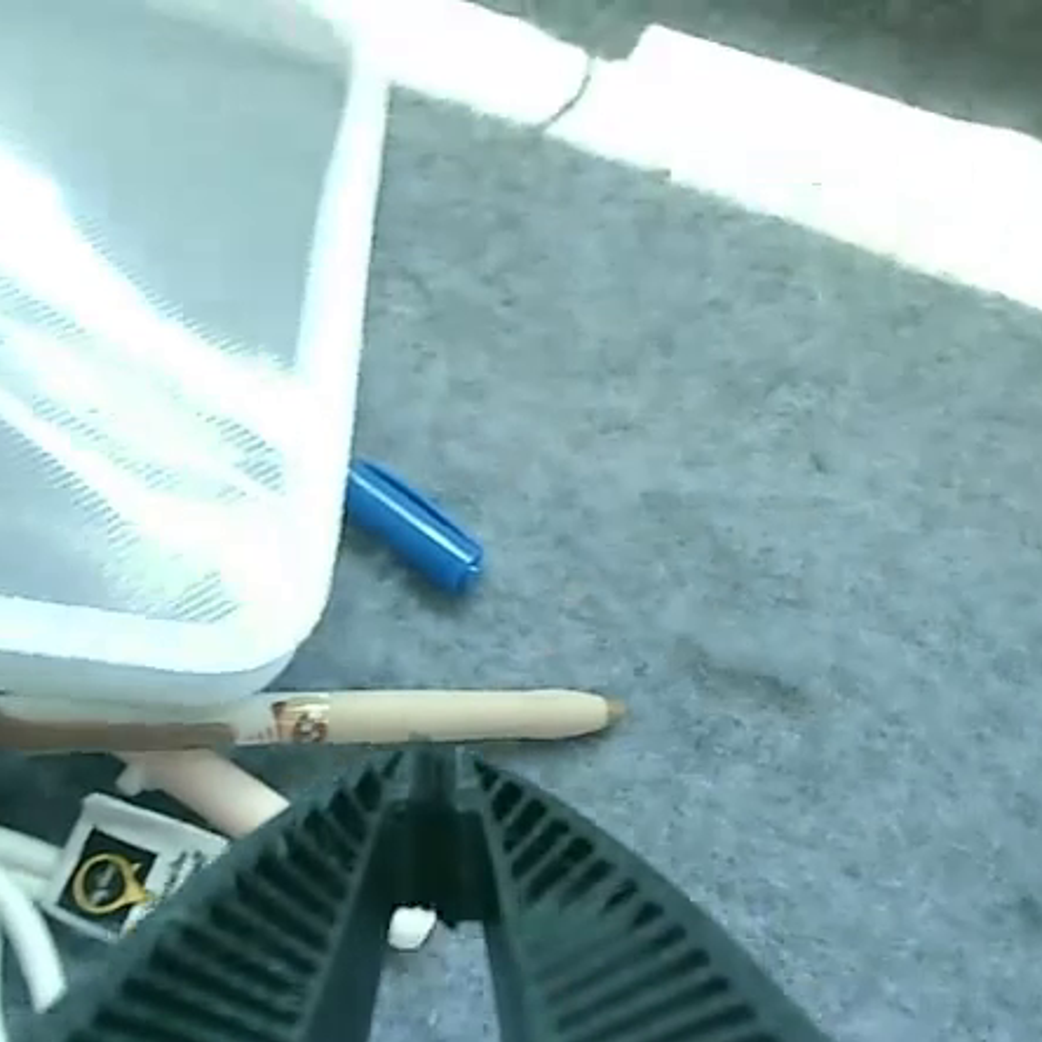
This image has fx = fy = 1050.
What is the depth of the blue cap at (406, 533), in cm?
24.6
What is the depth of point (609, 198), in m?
0.30
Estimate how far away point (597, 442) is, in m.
0.27
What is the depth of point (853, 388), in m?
0.29
